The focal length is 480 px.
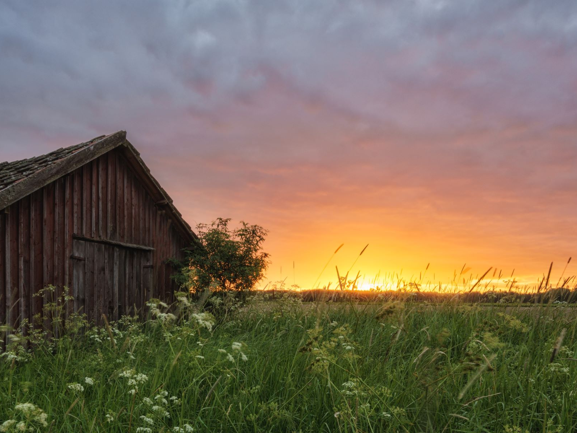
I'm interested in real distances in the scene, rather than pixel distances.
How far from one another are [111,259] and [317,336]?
27.5ft

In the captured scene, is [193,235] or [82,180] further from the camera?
[193,235]

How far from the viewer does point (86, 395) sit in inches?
161

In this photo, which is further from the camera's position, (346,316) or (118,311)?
(118,311)

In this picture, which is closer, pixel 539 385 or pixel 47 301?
pixel 539 385

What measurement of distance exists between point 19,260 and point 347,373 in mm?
6956

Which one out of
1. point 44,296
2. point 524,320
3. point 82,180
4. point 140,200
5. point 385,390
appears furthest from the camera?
point 140,200

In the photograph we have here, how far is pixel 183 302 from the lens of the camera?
21.3ft

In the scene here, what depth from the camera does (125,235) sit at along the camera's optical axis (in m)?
11.3

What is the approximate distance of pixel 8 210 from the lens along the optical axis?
8.16 metres

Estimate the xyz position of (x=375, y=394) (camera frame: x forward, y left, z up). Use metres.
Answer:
(3.43, -0.59, -1.23)

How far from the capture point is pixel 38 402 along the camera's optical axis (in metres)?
3.95

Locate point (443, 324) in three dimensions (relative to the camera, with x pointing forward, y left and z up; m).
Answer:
(6.05, -1.84, -1.30)

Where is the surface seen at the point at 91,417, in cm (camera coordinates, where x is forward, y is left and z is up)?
(348, 147, -149)

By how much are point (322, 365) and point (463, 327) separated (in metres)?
3.10

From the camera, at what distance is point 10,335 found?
13.8 ft

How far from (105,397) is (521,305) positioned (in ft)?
16.8

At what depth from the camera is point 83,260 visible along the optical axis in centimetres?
987

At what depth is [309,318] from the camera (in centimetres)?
679

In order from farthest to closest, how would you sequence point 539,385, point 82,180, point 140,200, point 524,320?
point 140,200, point 82,180, point 524,320, point 539,385

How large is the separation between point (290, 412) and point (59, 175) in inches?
289

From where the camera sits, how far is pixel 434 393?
2.82 metres

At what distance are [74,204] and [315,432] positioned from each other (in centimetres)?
802
